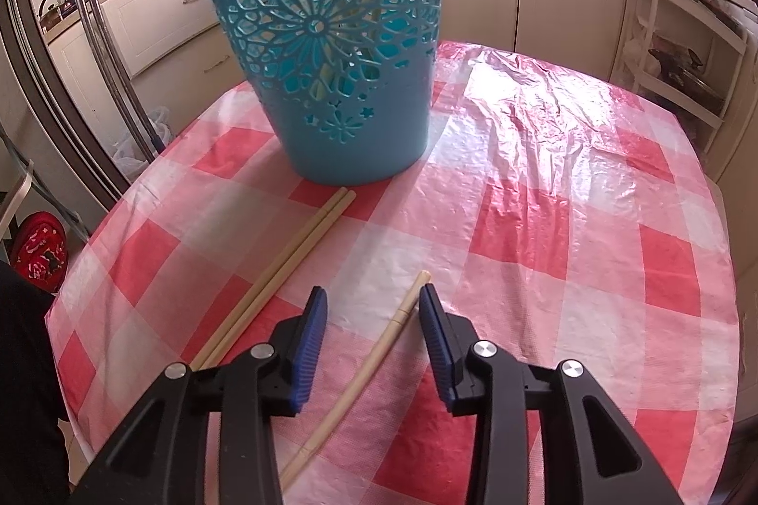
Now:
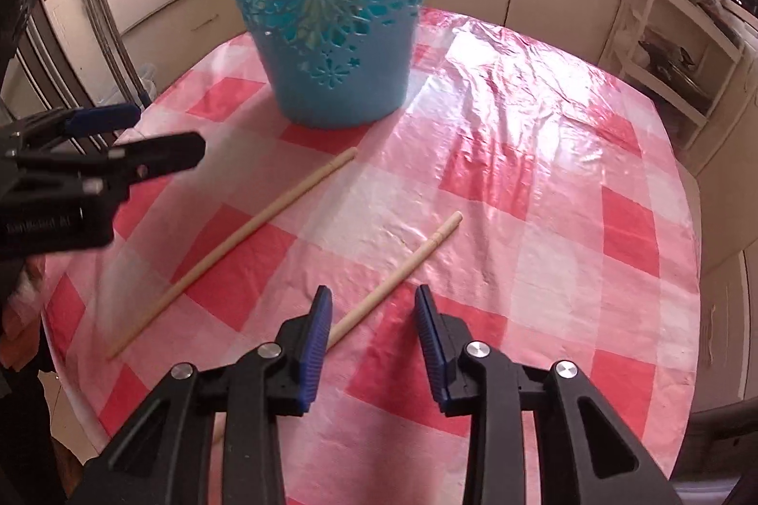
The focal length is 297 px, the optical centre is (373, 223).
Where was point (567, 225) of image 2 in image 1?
[608, 277]
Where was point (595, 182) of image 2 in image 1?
[633, 221]
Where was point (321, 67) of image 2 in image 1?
[331, 120]
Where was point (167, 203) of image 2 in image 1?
[174, 269]
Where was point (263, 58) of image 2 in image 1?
[266, 110]
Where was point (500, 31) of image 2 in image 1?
[516, 58]
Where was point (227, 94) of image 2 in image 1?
[234, 146]
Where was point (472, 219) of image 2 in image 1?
[507, 284]
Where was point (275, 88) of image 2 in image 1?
[282, 142]
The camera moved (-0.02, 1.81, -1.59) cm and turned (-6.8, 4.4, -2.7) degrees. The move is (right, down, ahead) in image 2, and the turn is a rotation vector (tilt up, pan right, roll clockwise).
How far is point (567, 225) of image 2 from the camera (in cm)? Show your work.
Same point in image 1: (608, 277)
Lens distortion: too large to triangulate
Depth ≈ 14.6 cm
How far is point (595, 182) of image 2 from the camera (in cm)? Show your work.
Same point in image 1: (633, 221)
Lens distortion: too large to triangulate
Depth ≈ 16.1 cm
